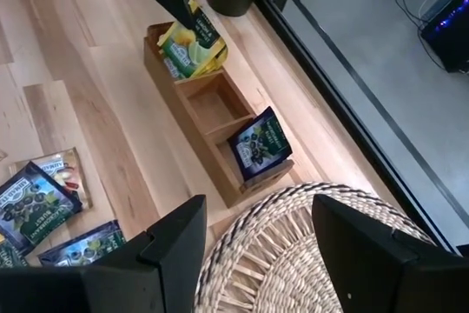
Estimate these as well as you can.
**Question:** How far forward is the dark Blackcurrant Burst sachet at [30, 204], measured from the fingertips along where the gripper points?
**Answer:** Around 14.5 centimeters forward.

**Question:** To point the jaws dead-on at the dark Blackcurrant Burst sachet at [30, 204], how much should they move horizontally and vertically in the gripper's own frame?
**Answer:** Move 21.7 centimeters left and 8.6 centimeters down.

